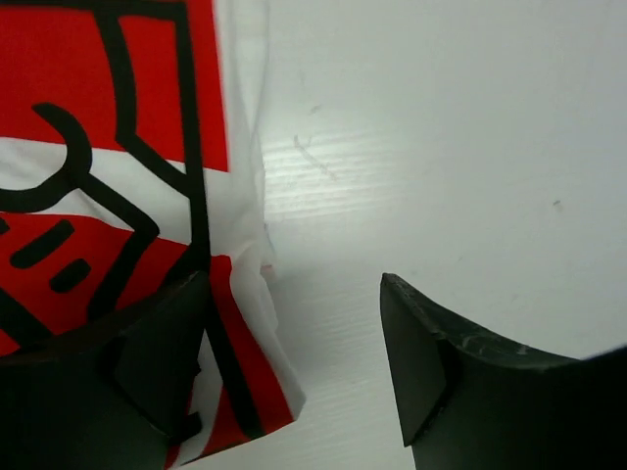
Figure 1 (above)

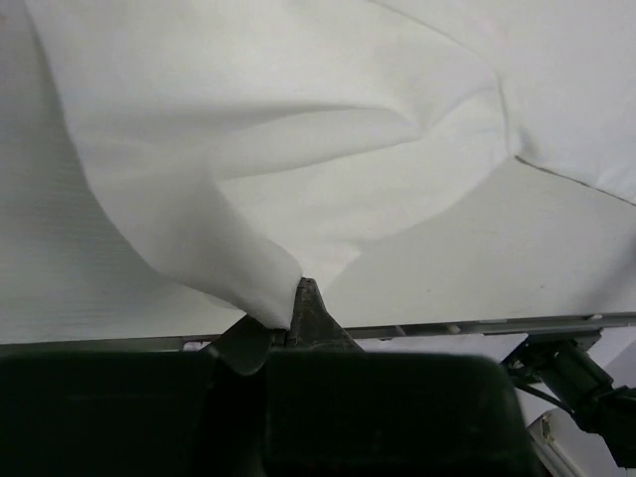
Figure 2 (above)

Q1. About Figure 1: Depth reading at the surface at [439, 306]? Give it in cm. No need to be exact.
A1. 11cm

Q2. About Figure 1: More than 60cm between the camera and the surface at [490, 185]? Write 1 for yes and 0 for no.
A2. 0

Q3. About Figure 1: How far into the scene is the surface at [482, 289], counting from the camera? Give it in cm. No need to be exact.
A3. 27cm

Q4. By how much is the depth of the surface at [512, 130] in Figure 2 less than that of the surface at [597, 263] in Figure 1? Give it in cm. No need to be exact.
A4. 7cm

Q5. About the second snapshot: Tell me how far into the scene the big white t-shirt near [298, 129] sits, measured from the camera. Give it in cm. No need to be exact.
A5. 17cm

